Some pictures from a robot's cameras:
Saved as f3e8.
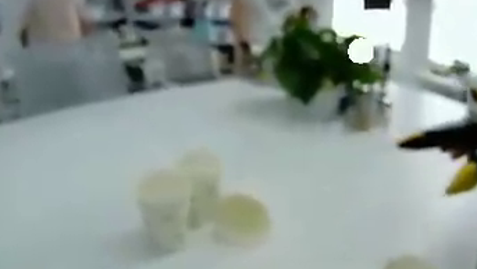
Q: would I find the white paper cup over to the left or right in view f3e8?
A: Left.
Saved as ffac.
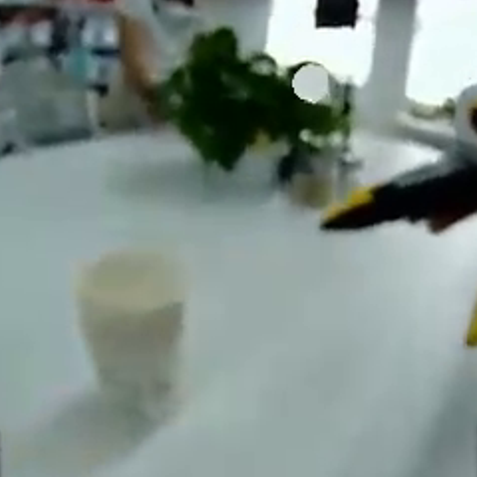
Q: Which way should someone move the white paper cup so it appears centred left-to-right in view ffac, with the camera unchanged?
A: Right.
